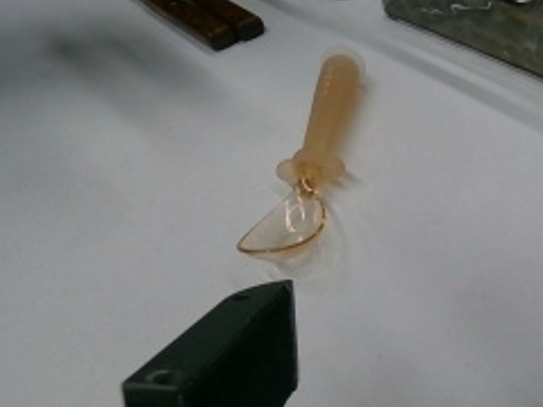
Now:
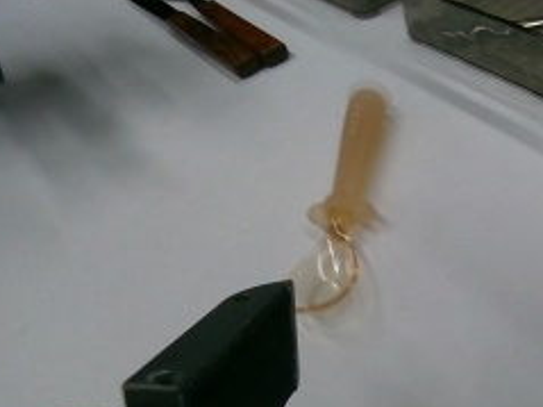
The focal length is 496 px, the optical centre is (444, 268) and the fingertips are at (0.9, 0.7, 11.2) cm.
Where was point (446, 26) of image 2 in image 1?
[423, 2]
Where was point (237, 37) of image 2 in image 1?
[212, 10]
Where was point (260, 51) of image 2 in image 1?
[235, 24]
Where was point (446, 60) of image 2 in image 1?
[421, 35]
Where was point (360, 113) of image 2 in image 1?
[332, 76]
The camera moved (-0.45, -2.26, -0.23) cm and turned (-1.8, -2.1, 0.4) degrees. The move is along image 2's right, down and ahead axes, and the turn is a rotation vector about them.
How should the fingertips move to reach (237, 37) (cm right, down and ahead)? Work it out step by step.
Same point in image 1: (212, 10)
Lens distortion: small
Without the rotation = (212, 10) rotated by (1.8, 2.1, -0.4) degrees = (228, -4)
Disparity in y = -4 - 37 = -41 px
Pixels from centre = -4 - 268 = -272 px
Depth = (focal length * move down - pixels from centre * move ahead) / disparity = (496 * (-2.26) - (-272) * (-0.23)) / (-41) = (-1120.96 - 62.56) / (-41) = -1183.52 / (-41) = 28.9 cm
Right of the camera ~ -12.2 cm
Down from the camera ~ -13.5 cm
From the fingertips = (right, down, depth) - fingertips = (-12.2, -13.5, 28.9) - (0.9, 0.7, 11.2) = (-13.1, -14.2, 17.7) cm
Is that point where the fingertips would close? no
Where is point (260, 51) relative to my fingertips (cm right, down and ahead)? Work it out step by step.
Same point in image 1: (235, 24)
Lens distortion: small
Without the rotation = (235, 24) rotated by (1.8, 2.1, -0.4) degrees = (251, 10)
Disparity in y = 10 - 51 = -41 px
Pixels from centre = 10 - 268 = -258 px
Depth = (focal length * move down - pixels from centre * move ahead) / disparity = (496 * (-2.26) - (-258) * (-0.23)) / (-41) = (-1120.96 - 59.34) / (-41) = -1180.3 / (-41) = 28.8 cm
Right of the camera ~ -10.8 cm
Down from the camera ~ -12.7 cm
From the fingertips = (right, down, depth) - fingertips = (-10.8, -12.7, 28.8) - (0.9, 0.7, 11.2) = (-11.7, -13.4, 17.6) cm
Is that point where the fingertips would close? no
